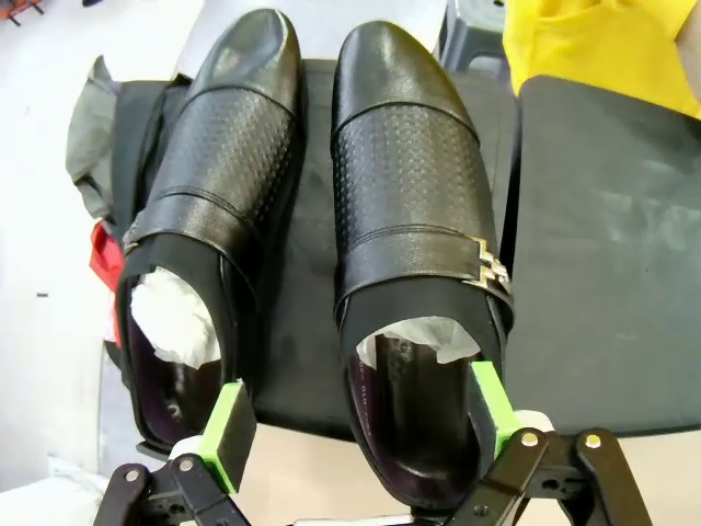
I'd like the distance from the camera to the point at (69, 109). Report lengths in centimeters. The camera is 157.2 cm from the point at (69, 109).
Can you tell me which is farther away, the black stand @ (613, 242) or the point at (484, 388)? The black stand @ (613, 242) is further away.
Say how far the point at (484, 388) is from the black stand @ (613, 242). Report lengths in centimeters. I'd say 18.8 cm.
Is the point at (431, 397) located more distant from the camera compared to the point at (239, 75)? no
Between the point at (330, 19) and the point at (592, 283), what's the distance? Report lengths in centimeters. The distance is about 162.2 cm.
